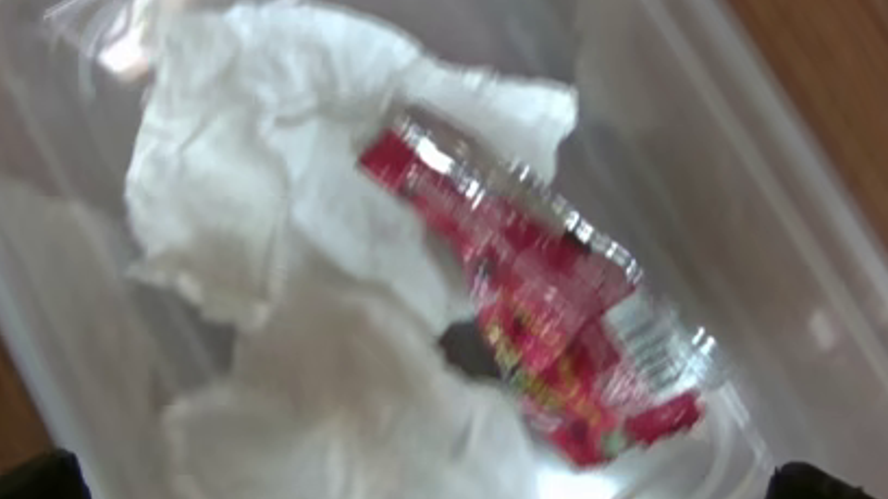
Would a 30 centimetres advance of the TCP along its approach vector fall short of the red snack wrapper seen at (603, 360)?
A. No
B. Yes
A. No
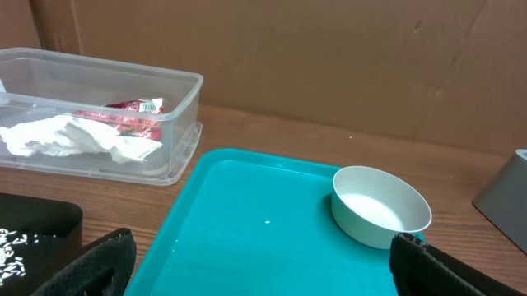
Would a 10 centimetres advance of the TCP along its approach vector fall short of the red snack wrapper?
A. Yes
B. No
A. Yes
